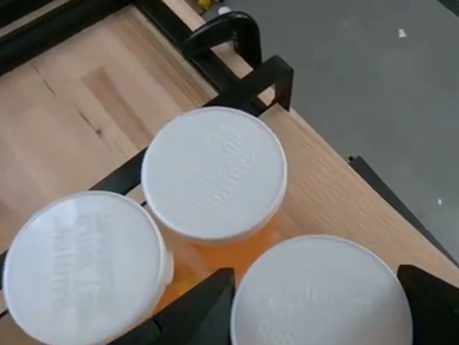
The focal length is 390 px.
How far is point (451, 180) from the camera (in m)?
1.311
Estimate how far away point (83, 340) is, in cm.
9.9
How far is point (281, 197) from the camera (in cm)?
11.5
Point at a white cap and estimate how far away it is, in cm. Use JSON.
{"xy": [319, 315], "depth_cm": 9.5}
